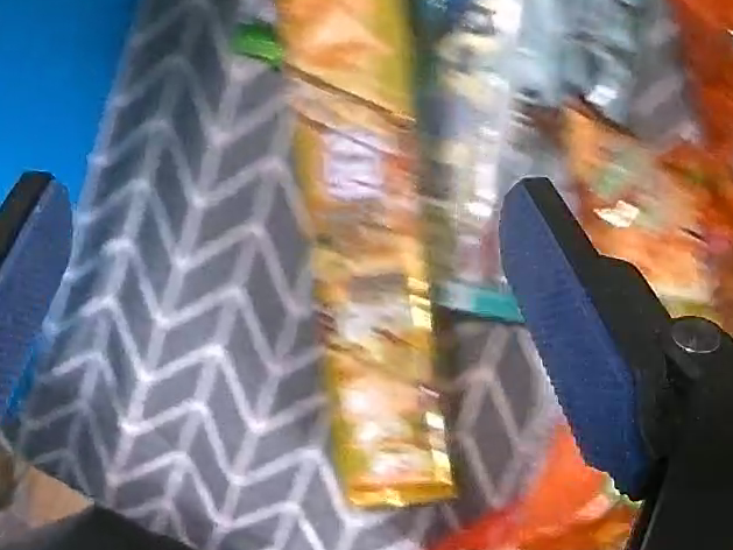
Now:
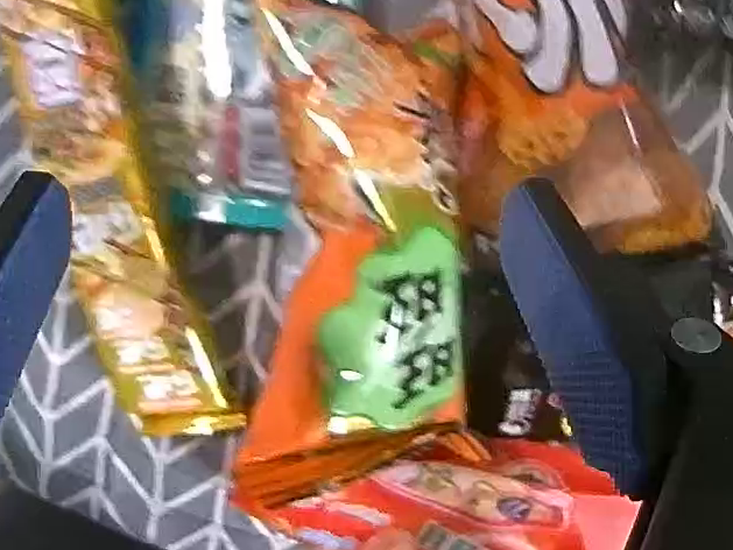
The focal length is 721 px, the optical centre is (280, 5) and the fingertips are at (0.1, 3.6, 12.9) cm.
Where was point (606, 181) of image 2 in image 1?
out of view
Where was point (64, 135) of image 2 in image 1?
[353, 228]
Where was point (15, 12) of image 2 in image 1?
[317, 102]
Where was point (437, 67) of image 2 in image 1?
[699, 189]
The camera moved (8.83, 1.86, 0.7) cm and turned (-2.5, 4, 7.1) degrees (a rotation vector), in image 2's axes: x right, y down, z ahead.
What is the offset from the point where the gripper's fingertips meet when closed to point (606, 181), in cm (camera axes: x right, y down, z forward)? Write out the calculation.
Match in image 1: out of view, so can't triangulate
Depth by eye ≈ 18.2 cm
Right of the camera ≈ 9.1 cm
Down from the camera ≈ 4.9 cm
Offset = (right, down, depth) - fingertips = (9.1, 4.9, 18.2) - (0.1, 3.6, 12.9) = (9.0, 1.3, 5.3) cm
Is that point where the fingertips would close? no
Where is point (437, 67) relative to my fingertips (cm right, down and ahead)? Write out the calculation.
Match in image 1: (699, 189)
Lens distortion: too large to triangulate
Depth by eye ≈ 21.4 cm
Right of the camera ≈ 4.8 cm
Down from the camera ≈ 1.9 cm
Offset = (right, down, depth) - fingertips = (4.8, 1.9, 21.4) - (0.1, 3.6, 12.9) = (4.7, -1.7, 8.5) cm
Is that point where the fingertips would close? no
